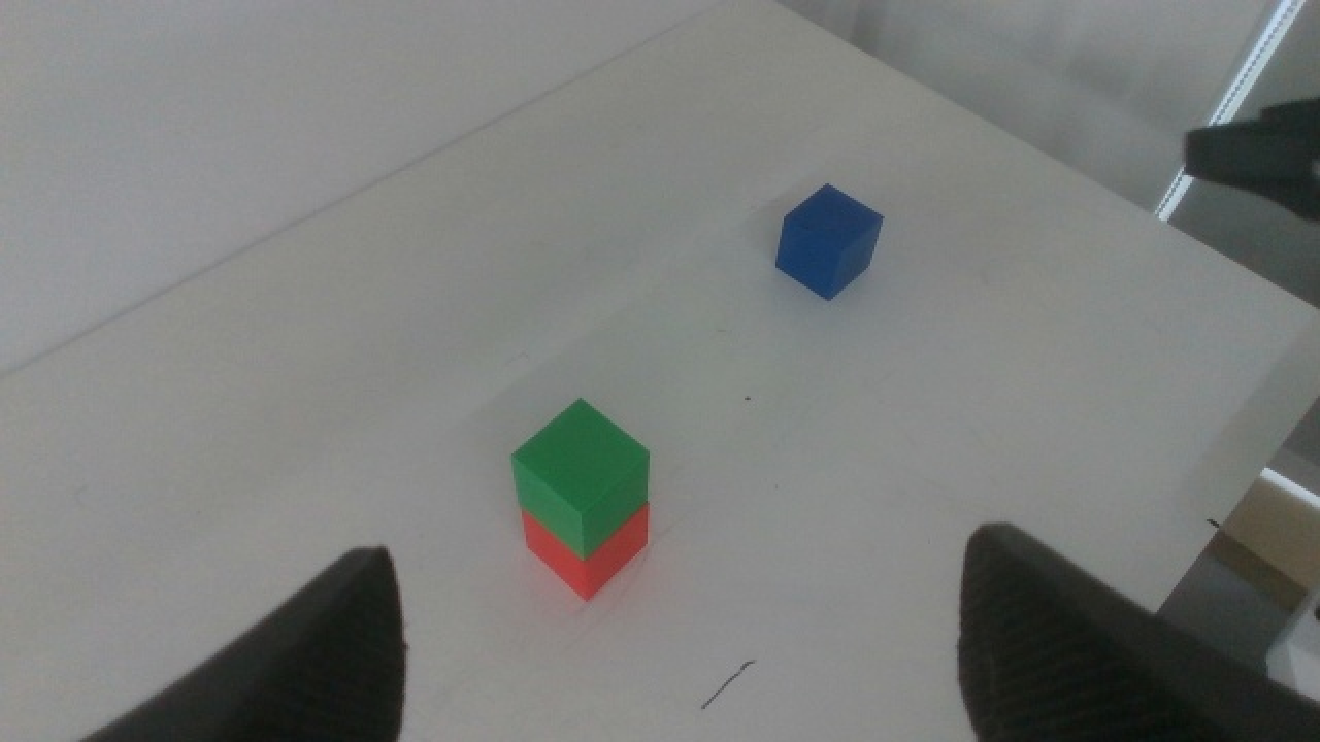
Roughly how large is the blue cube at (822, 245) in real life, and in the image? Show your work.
True span ~ 6.8 cm
Edge pixels: (799, 281), (853, 201)
Span in pixels = sqrt((853 - 799)**2 + (281 - 201)**2) = 97 px
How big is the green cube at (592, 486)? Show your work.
True span ~ 6.7 cm
Edge pixels: (535, 435), (627, 517)
Span in pixels = sqrt((627 - 535)**2 + (517 - 435)**2) = 123 px
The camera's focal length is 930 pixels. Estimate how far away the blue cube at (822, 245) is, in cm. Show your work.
Distance = focal length * true span / span in pixels = 930 * 6.8 / 97 = 65.2 cm
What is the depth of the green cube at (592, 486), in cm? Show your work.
Distance = focal length * true span / span in pixels = 930 * 6.7 / 123 = 50.7 cm
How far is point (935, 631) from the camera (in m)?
0.524
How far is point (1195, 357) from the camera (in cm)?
64.0
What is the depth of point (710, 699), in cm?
50.3
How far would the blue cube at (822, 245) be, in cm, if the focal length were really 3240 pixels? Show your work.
Distance = focal length * true span / span in pixels = 3240 * 6.8 / 97 = 227.1 cm
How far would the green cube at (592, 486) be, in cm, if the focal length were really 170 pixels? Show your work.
Distance = focal length * true span / span in pixels = 170 * 6.7 / 123 = 9.3 cm
